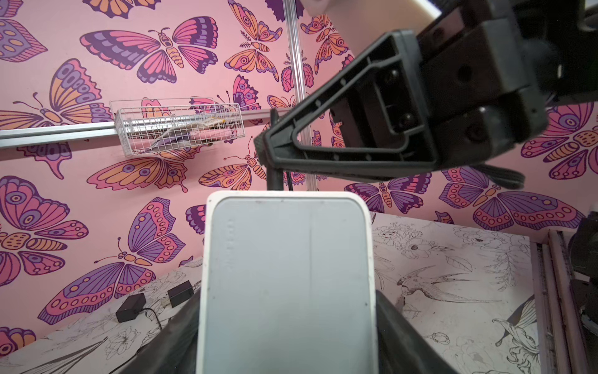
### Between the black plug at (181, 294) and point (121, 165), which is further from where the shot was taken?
point (121, 165)

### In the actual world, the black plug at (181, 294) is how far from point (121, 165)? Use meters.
I'd say 0.344 m.

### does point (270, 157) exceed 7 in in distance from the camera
No.

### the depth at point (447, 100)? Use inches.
3.7 in.

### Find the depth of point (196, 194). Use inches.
I'd say 26.5 in.

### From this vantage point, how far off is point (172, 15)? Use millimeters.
622 mm from the camera.

